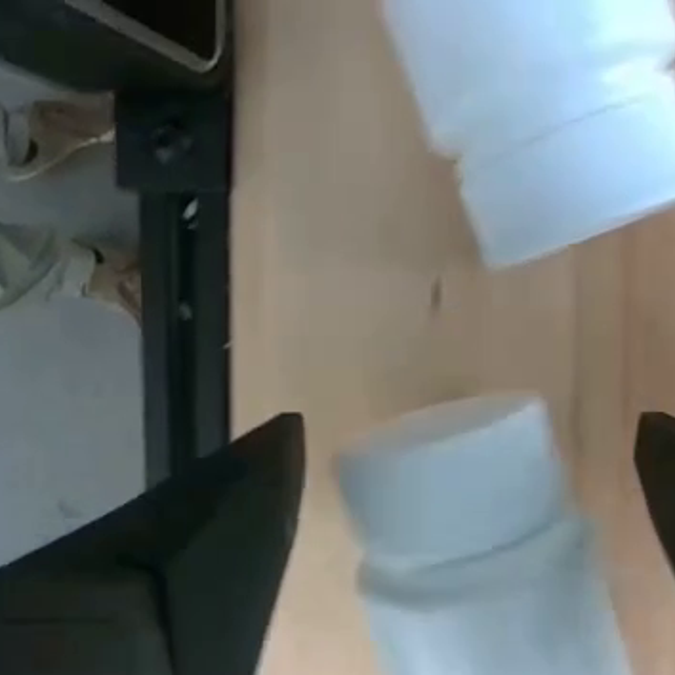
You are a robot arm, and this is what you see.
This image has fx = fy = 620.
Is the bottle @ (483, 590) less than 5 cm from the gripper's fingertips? yes
